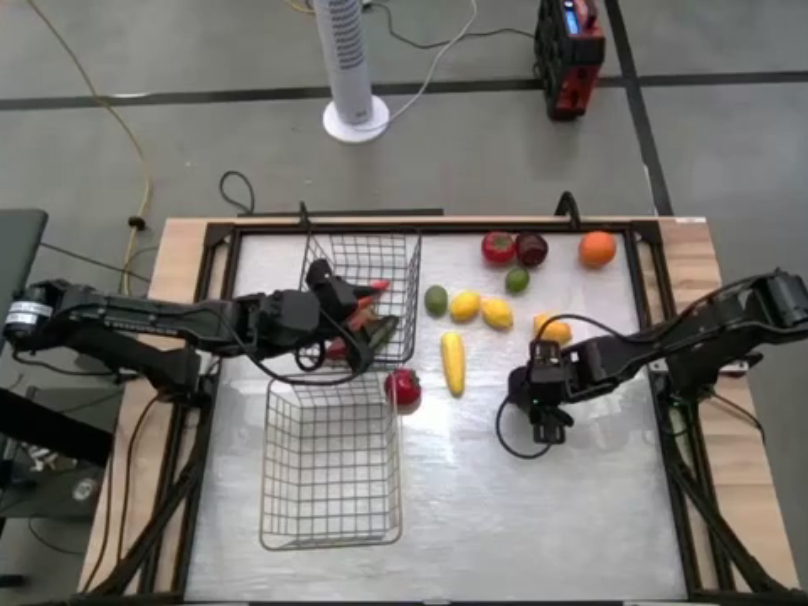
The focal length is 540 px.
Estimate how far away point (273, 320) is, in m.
0.687
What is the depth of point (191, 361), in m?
0.921
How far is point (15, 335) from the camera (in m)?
0.686
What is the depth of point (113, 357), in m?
0.802
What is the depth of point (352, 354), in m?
0.790
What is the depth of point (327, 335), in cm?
79.7
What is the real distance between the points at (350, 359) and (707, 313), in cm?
49.3
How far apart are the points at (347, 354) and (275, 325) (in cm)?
14.5
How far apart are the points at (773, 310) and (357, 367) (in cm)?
56.3
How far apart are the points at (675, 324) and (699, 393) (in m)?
0.255
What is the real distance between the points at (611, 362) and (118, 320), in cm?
66.3
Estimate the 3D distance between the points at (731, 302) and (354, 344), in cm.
50.8
